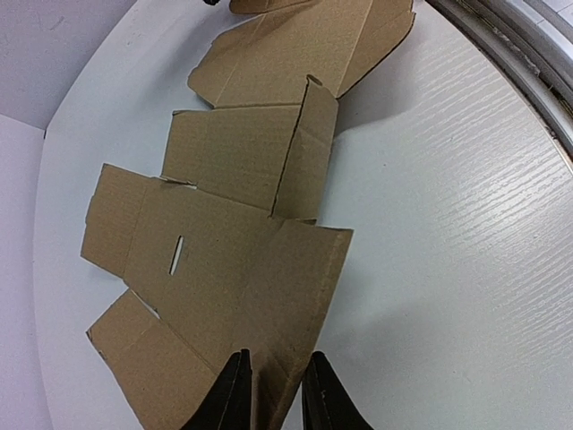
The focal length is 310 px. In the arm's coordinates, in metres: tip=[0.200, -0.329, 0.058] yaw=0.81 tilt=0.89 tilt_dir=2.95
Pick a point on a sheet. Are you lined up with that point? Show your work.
Sheet: pixel (234, 260)
Where the gripper would land if lowered straight down: (277, 367)
Gap right in the image ≈ -0.057 m
Gap up in the image ≈ 0.044 m
Image right, in the arm's axes = (cos(yaw), sin(yaw)) = (cos(0.81), sin(0.81)) = (0.689, 0.724)
Image up, in the arm's axes = (-sin(yaw), cos(yaw)) = (-0.724, 0.689)
Move = gap right × image right + gap up × image up = -0.057 × (0.689, 0.724) + 0.044 × (-0.724, 0.689) = (-0.071, -0.011) m
Target = tip + move = (0.200, -0.329) + (-0.071, -0.011) = (0.129, -0.340) m
Distance to move = √((-0.071)² + (-0.011)²) = 0.072 m
Lined up (within 0.02 m)? 0.072 ≥ 0.02, so no
